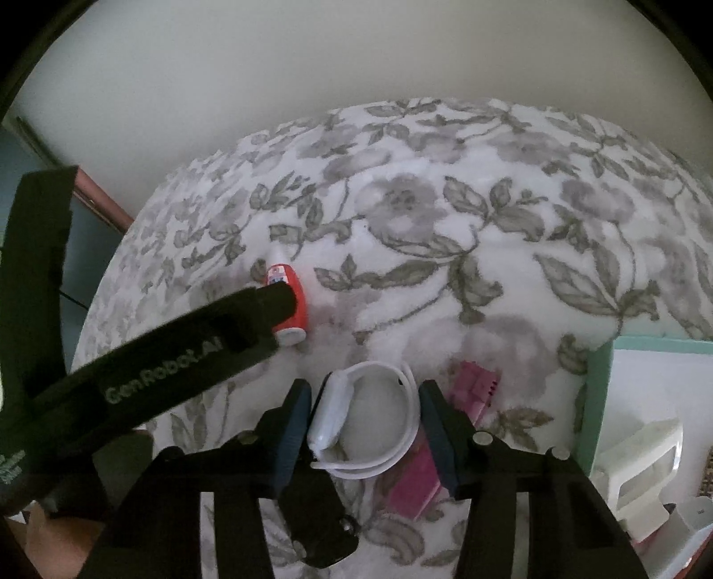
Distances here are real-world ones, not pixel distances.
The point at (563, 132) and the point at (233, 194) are 0.376 metres apart.
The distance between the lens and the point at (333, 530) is 0.099 metres.
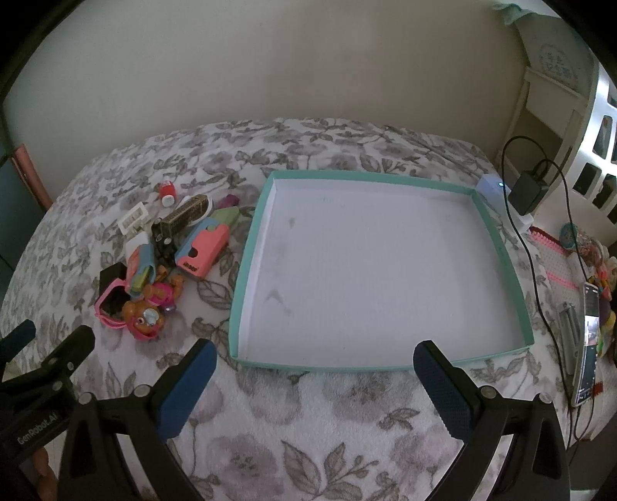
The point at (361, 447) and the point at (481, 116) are 0.692 metres apart.
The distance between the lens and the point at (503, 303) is 0.209 metres.
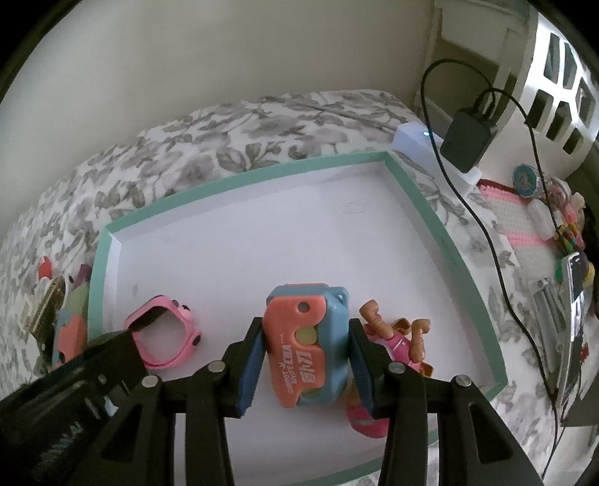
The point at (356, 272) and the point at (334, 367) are 0.084 metres apart.
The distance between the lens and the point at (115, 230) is 0.171 metres.
